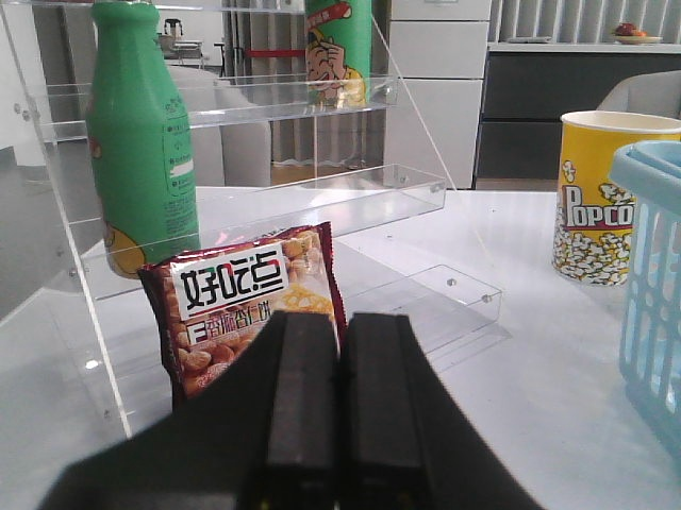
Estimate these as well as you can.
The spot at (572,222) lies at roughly 57.8 centimetres from the camera.
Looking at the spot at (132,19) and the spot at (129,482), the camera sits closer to the spot at (129,482).
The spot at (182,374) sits 33.5 centimetres from the camera.
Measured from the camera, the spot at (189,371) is 33.6 centimetres away.
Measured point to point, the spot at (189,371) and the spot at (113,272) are 8.6 centimetres apart.
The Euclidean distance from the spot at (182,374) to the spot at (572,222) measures 44.3 centimetres.
